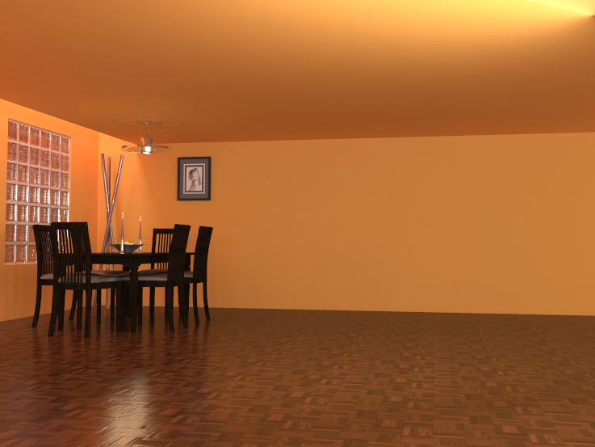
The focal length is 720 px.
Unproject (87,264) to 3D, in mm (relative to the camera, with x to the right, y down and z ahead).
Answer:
(-1461, 286, 4977)

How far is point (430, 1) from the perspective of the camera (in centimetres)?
313

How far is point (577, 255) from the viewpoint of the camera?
22.1ft

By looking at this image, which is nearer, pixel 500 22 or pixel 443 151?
pixel 500 22

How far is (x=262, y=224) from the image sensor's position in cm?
733

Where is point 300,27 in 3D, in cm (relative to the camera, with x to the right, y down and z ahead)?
(2, -97, 350)

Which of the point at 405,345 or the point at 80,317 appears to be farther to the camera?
the point at 80,317

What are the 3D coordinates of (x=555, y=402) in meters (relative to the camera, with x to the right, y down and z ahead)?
(1.06, 0.73, 2.97)

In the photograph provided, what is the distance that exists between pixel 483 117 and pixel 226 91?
7.48 ft

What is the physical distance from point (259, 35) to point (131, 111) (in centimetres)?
240

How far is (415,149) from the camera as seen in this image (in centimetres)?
706

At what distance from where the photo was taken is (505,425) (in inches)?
102

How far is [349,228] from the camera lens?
716 centimetres

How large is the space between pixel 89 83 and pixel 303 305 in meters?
3.37

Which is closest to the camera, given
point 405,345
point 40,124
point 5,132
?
point 405,345

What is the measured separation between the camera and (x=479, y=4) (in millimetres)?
3173

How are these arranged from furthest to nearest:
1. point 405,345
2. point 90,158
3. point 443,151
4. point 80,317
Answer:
point 90,158
point 443,151
point 80,317
point 405,345

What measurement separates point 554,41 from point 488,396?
1897 millimetres

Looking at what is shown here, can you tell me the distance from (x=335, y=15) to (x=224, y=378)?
5.91 feet

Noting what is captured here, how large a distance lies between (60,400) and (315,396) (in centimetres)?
106

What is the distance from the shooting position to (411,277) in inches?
277

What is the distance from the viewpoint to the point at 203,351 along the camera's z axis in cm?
435

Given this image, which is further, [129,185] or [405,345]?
[129,185]
